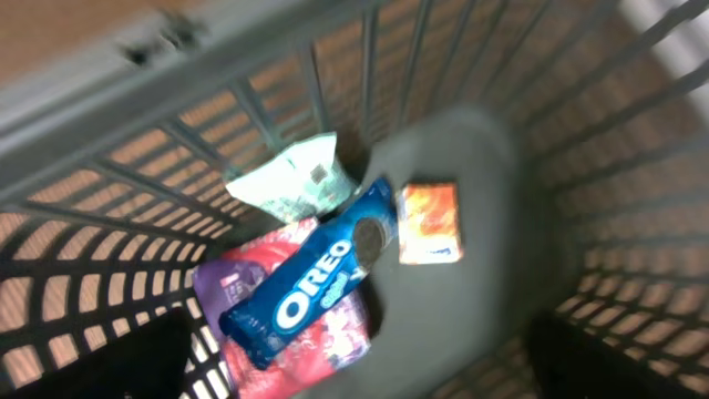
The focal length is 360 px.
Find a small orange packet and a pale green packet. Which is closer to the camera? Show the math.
Small orange packet: pixel (429, 232), depth: about 34.5 cm
Pale green packet: pixel (299, 186), depth: about 27.1 cm
Compare the depths: 27.1 < 34.5
Answer: pale green packet
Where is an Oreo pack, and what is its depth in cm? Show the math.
Pixel: (321, 273)
Edge pixels: (239, 345), (393, 206)
Span in pixels = sqrt((393 - 239)^2 + (345 - 206)^2) = 207 px
Real span: about 18.4 cm
Depth = focal length * real span / span in pixels = 360 * 18.4 / 207 = 32.0 cm
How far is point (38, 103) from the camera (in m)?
0.122
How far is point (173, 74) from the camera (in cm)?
13.9
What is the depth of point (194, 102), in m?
0.159
